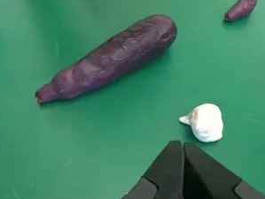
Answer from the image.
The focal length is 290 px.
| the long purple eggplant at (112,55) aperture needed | 1.5in. |
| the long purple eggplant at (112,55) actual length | 6.3in. |
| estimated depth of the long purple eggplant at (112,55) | 10.9in. |
